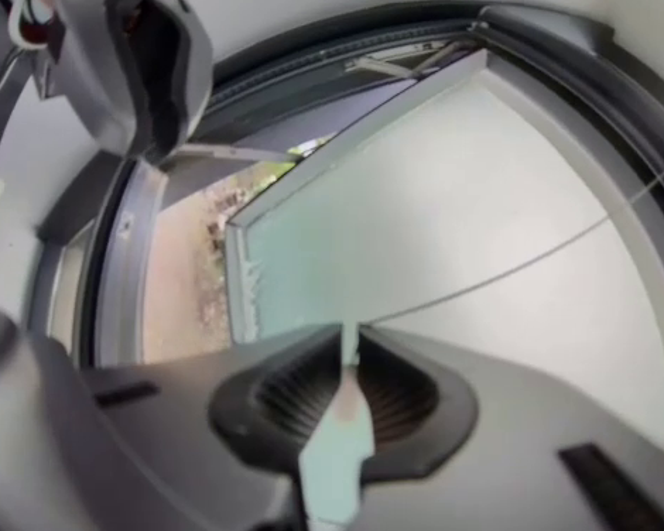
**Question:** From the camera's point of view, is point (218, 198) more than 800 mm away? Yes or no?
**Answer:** yes

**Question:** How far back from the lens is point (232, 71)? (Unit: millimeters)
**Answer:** About 252 mm.

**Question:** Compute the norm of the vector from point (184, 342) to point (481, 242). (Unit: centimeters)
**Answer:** About 171.2 cm, straight-line.

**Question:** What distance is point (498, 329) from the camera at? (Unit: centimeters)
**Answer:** The depth is 24.4 cm.

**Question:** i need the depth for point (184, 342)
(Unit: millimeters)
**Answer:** I'd say 1315 mm.

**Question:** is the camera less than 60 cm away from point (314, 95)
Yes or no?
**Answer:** yes

